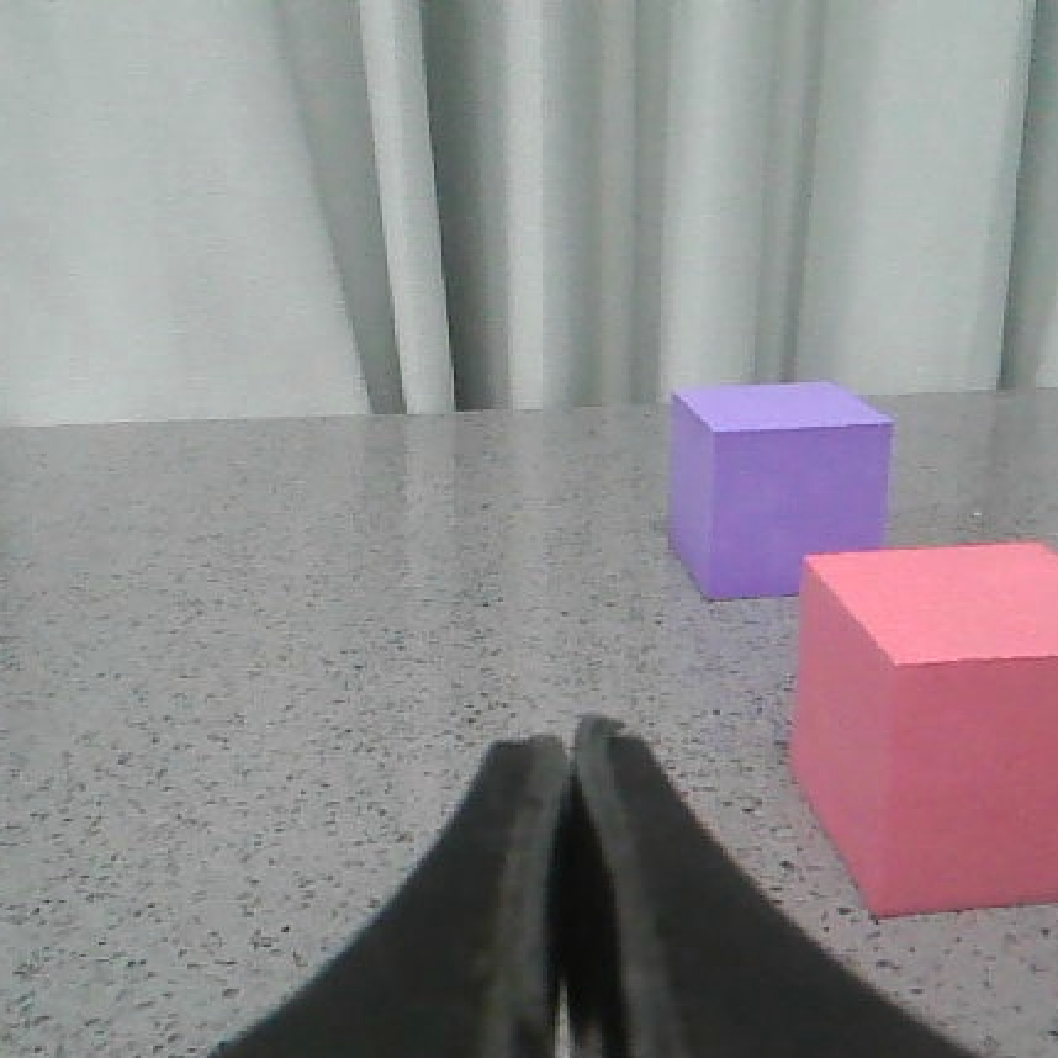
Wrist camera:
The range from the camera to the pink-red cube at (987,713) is twenty-four centimetres.
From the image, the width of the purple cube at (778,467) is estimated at eight centimetres.
